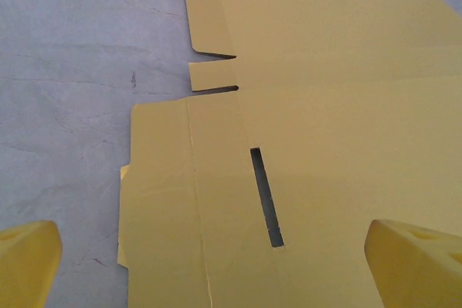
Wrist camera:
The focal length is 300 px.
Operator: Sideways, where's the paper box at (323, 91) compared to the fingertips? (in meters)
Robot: 0.074 meters to the right
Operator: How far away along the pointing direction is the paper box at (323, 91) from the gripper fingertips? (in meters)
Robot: 0.120 meters
